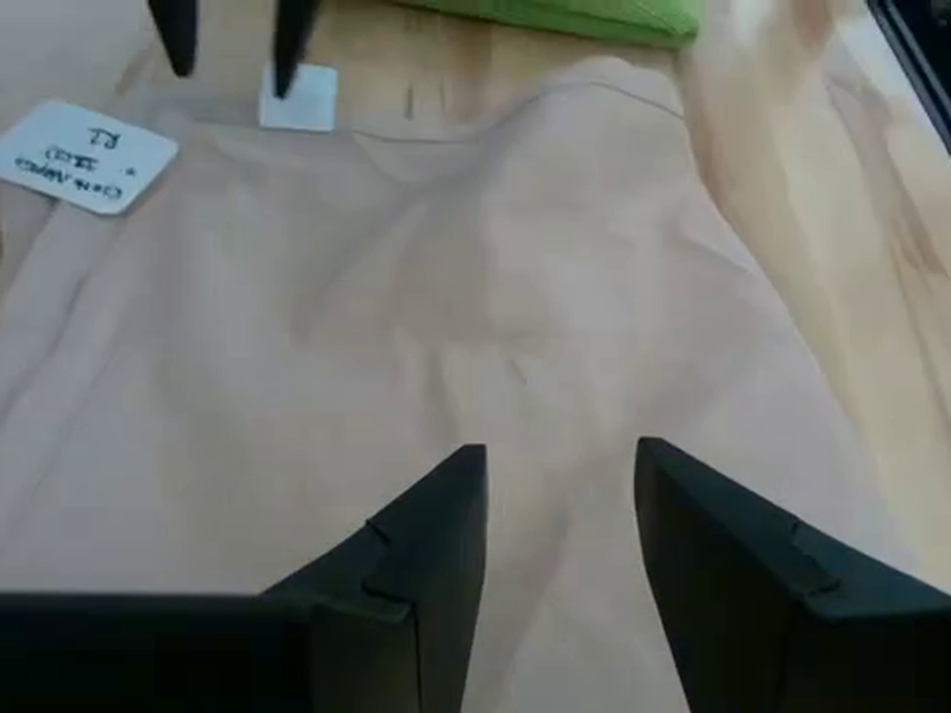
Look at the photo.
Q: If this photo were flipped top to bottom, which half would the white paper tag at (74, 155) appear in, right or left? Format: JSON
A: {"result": "left"}
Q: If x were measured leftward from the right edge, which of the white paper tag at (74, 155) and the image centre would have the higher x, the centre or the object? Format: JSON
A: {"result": "the object"}
